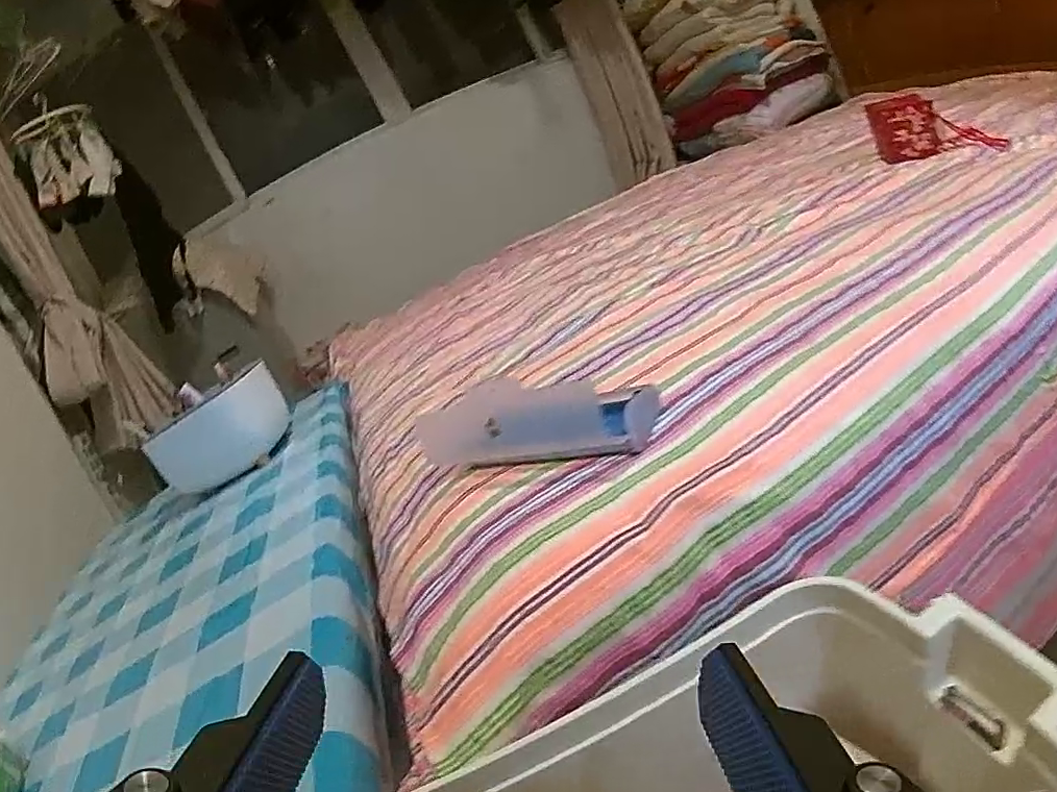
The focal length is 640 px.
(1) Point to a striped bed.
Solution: (826,407)
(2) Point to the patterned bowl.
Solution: I don't see any patterned bowl in this image.
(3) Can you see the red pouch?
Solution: yep
